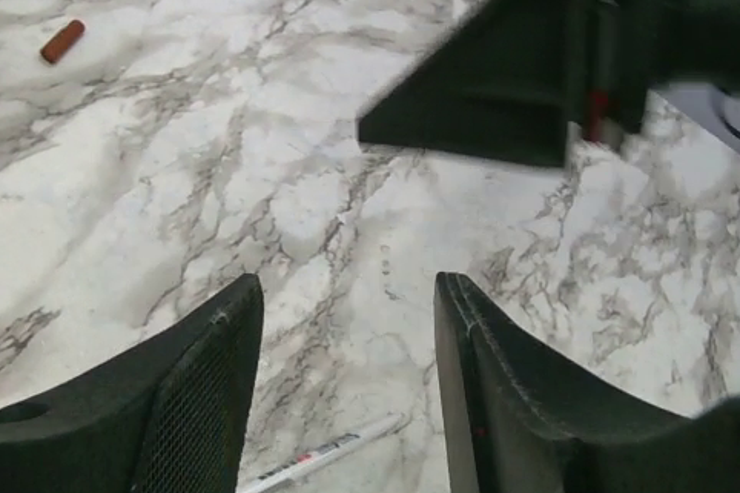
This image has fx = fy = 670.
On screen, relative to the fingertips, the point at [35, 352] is lower.
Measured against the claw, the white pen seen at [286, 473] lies left.
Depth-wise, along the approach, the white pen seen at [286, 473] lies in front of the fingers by 0.037 m.
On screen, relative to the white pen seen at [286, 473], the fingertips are higher.
